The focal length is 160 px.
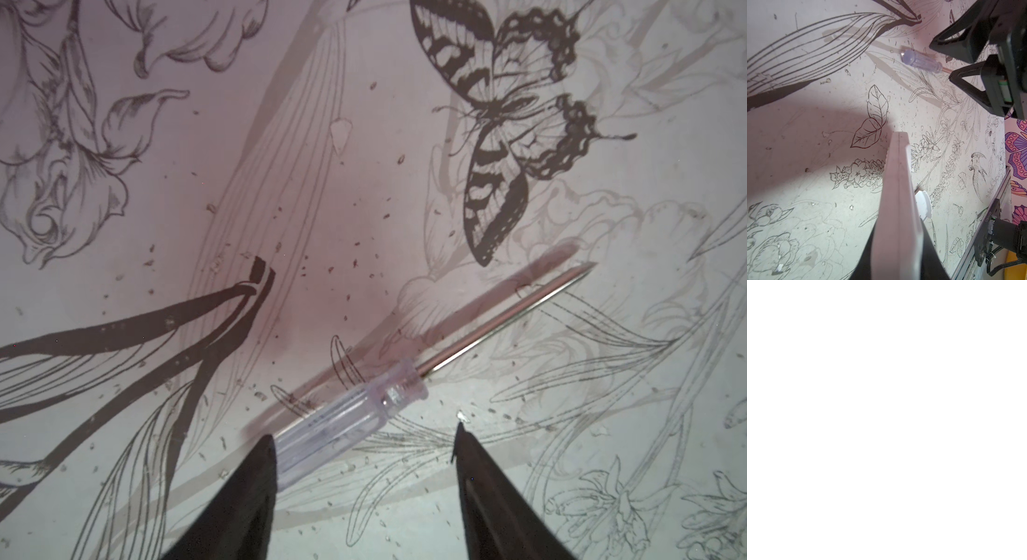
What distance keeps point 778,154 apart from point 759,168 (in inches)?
0.52

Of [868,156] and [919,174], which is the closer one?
[868,156]

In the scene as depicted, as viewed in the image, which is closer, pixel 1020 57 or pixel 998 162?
pixel 1020 57

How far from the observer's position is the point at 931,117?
238 mm

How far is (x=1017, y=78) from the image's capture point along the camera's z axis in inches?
4.68

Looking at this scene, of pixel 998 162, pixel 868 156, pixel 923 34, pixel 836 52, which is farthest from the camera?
pixel 998 162

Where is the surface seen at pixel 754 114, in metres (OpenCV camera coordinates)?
(-0.085, -0.015, 0.109)

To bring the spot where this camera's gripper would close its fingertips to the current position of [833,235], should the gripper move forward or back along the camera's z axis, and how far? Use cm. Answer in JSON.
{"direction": "forward", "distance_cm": 5.1}

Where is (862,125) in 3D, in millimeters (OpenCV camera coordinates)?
(-24, -14, 160)

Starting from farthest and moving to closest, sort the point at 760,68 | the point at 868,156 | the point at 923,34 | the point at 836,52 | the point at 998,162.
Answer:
the point at 998,162, the point at 923,34, the point at 868,156, the point at 836,52, the point at 760,68

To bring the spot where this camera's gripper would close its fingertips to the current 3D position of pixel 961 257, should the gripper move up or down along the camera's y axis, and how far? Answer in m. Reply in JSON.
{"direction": "down", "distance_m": 0.187}

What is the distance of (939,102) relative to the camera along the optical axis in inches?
9.86

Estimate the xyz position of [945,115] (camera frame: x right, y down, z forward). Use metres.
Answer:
(0.104, -0.040, 0.267)

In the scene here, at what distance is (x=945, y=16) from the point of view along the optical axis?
25.5 cm

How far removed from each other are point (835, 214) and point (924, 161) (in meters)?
0.136

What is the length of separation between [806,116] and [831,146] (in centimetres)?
3.0

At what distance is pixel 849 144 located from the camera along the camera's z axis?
0.152 meters

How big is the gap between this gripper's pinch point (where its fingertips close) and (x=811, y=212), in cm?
7.8

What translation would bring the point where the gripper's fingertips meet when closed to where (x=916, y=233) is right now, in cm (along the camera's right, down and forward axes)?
(0.4, -1.9, -4.1)

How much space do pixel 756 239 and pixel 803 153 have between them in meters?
0.059

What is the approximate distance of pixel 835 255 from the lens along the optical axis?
0.148m

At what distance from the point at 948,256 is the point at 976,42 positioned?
0.329 m

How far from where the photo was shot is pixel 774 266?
0.120 m

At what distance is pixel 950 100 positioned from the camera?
0.907 ft

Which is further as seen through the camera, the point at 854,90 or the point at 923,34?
the point at 923,34

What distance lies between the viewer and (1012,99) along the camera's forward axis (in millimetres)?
137

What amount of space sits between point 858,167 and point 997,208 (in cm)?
51.2
